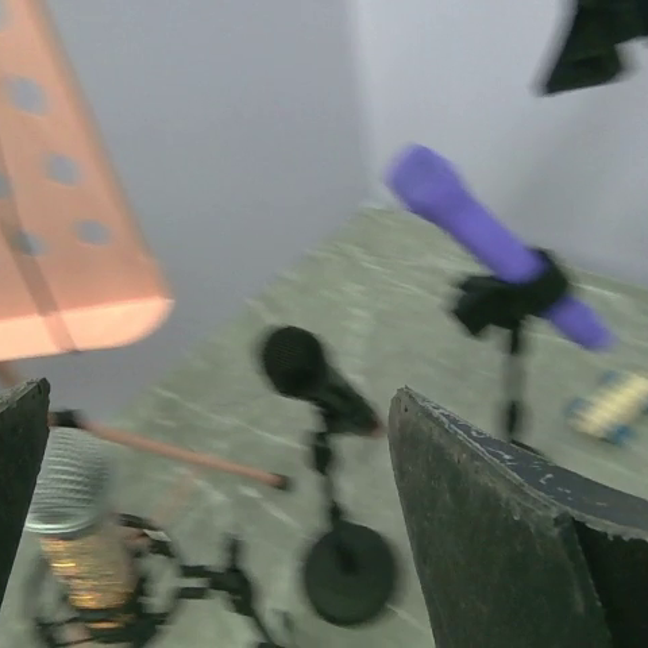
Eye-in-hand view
The purple microphone @ (425, 182) is how far from the camera?
(a) 57.3 in (b) 17.5 in (c) 31.7 in
=> (b) 17.5 in
Hey, how wide's the round-based stand?
(a) 4.3 in (b) 3.0 in
=> (a) 4.3 in
Next: the black microphone @ (303, 377) or the round-based stand, which is closer to the camera?
(a) the black microphone (b) the round-based stand
=> (a) the black microphone
